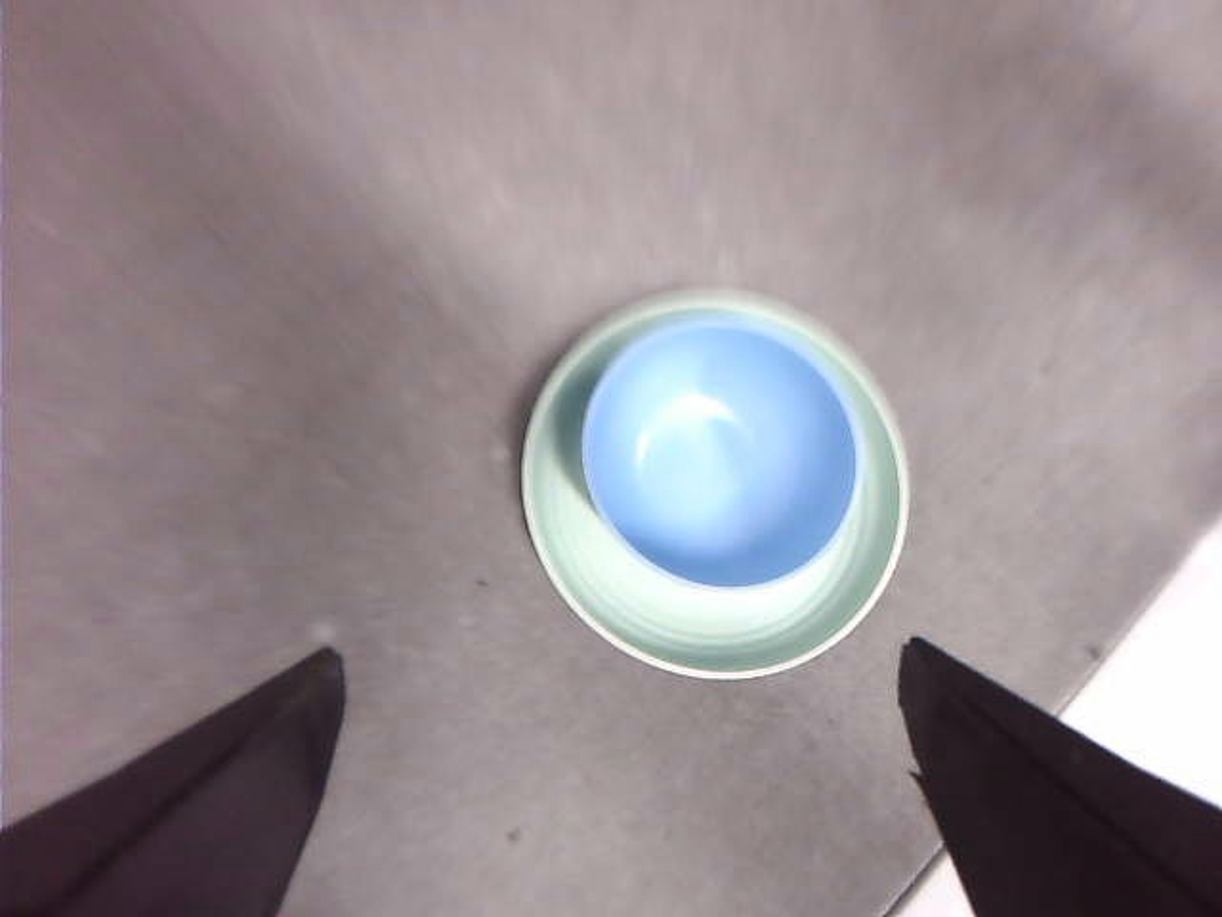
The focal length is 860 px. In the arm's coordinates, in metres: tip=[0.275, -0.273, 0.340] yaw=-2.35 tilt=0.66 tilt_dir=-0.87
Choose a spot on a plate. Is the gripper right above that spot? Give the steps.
Plate: at (863, 574)
Going straight down, the gripper lands at: (585, 712)
Error right in the picture ~ 0.148 m
Error up in the picture ~ 0.070 m
Picture right, in the arm's axes = (cos(yaw), sin(yaw)) = (cos(-2.35), sin(-2.35)) = (-0.703, -0.711)
Picture up, in the arm's axes = (-sin(yaw), cos(yaw)) = (0.711, -0.703)
Move = error right * picture right + error up * picture up = 0.148 * (-0.703, -0.711) + 0.070 * (0.711, -0.703) = (-0.054, -0.154) m
Target = tip + move = (0.275, -0.273) + (-0.054, -0.154) = (0.221, -0.427) m
Length of the move = sqrt((-0.054)**2 + (-0.154)**2) = 0.163 m
Lined up (within 0.02 m)? 0.163 >= 0.02, so no
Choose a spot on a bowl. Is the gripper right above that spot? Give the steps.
Bowl: at (718, 451)
Going straight down, the gripper lands at: (585, 712)
Error right in the picture ~ 0.070 m
Error up in the picture ~ 0.134 m
Picture right, in the arm's axes = (cos(yaw), sin(yaw)) = (cos(-2.35), sin(-2.35)) = (-0.703, -0.711)
Picture up, in the arm's axes = (-sin(yaw), cos(yaw)) = (0.711, -0.703)
Move = error right * picture right + error up * picture up = 0.070 * (-0.703, -0.711) + 0.134 * (0.711, -0.703) = (0.046, -0.144) m
Target = tip + move = (0.275, -0.273) + (0.046, -0.144) = (0.321, -0.417) m
Length of the move = sqrt(0.046**2 + (-0.144)**2) = 0.151 m
Lined up (within 0.02 m)? 0.151 >= 0.02, so no
